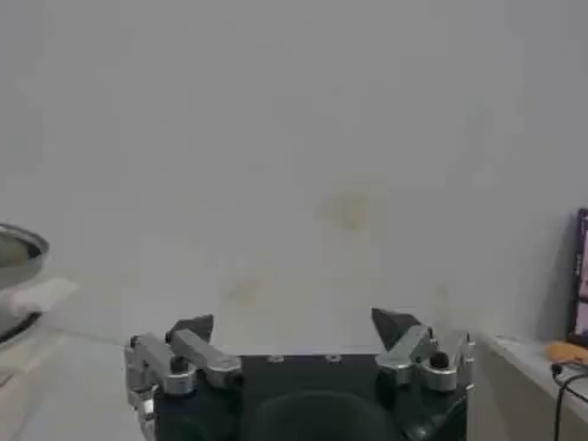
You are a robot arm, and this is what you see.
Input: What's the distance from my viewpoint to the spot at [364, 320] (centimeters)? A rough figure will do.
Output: 68 centimeters
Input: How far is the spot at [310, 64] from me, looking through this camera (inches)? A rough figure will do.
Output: 25 inches
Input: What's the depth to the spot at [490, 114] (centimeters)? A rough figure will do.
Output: 67 centimeters
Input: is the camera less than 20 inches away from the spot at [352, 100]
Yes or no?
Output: no
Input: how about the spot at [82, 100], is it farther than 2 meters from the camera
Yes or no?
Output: no
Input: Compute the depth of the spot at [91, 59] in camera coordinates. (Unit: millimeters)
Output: 637 millimeters
